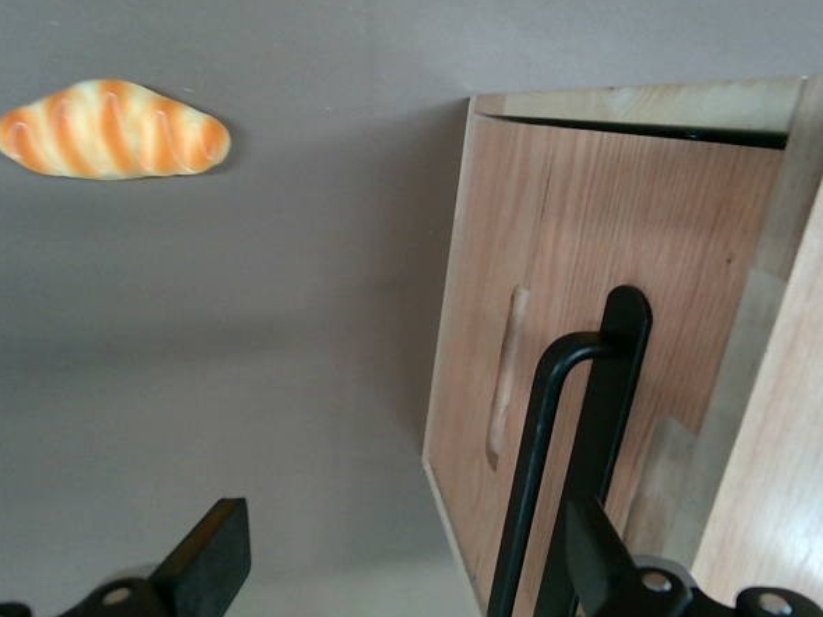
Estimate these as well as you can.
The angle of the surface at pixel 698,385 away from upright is 3 deg.
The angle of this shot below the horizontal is 67 deg.
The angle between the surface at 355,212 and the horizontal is 0 deg.
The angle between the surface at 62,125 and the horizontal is 14 deg.
